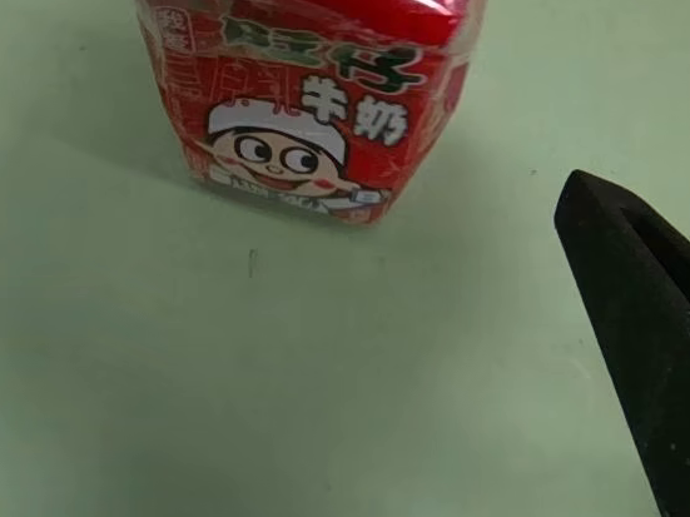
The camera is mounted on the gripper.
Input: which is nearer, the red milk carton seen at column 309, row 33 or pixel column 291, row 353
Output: red milk carton seen at column 309, row 33
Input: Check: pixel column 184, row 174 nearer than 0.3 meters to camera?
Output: Yep.
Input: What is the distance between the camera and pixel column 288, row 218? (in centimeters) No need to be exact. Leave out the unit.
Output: 20
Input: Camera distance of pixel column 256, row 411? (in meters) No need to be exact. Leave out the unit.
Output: 0.19
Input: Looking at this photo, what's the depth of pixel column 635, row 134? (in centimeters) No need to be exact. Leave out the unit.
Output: 20
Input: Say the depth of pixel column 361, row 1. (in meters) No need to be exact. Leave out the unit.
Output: 0.11
